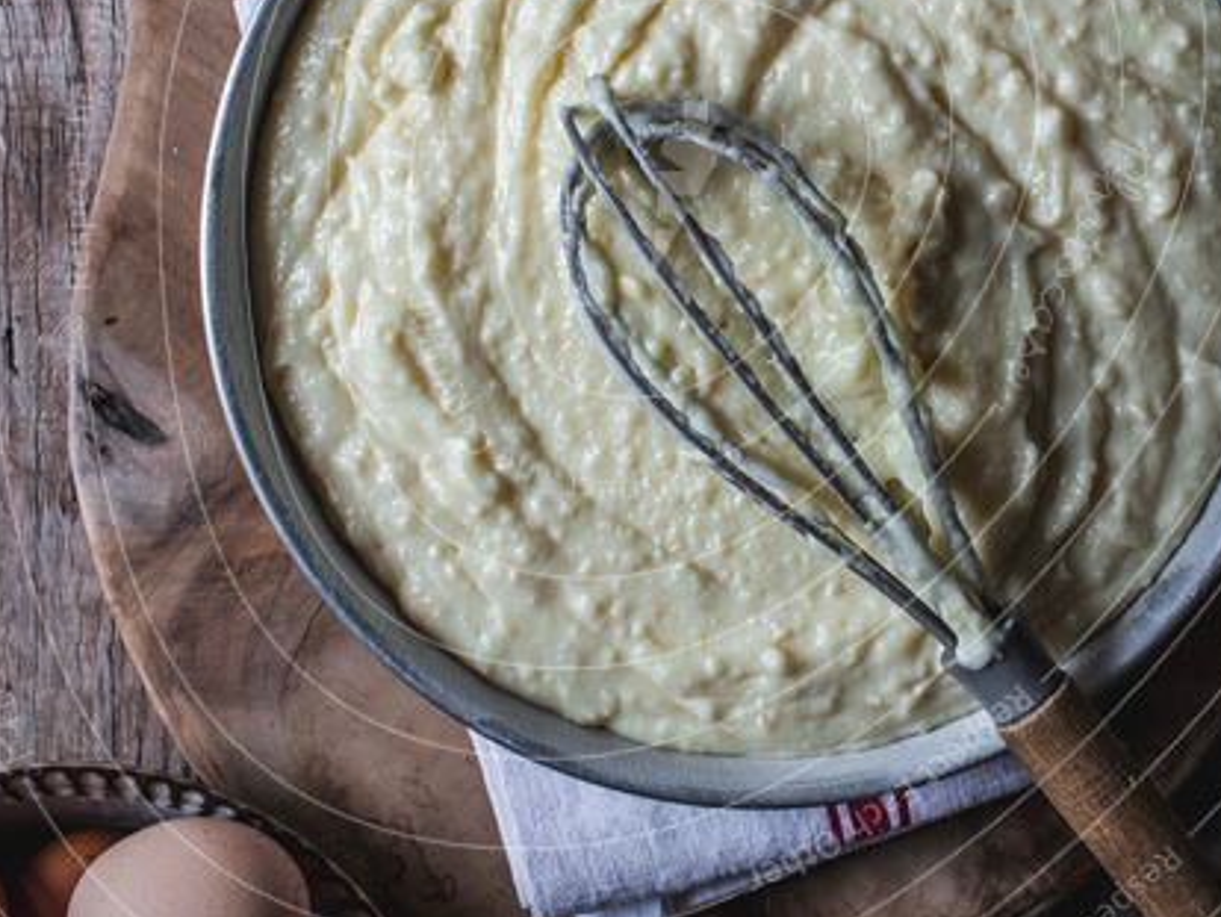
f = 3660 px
Compute the norm of the vector from the white cloth napkin at (679, 847) to the metal wire whisk at (915, 546). [cm] Answer in JSON.
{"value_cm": 11.5}
What's the range from the camera to the metal wire whisk (cm)? Answer in JSON.
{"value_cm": 83.7}
From the camera, how far is the pale yellow batter (cm)? Answer in JSON.
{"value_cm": 85.2}
Roughly how far is point (721, 482) from the round metal baking pan at (302, 490) in the actual scene (cm)? Answer in JSON.
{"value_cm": 10.1}
Determine the distance from the pale yellow batter at (892, 95) to point (414, 60). [cm] Answer in JSON.
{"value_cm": 11.4}
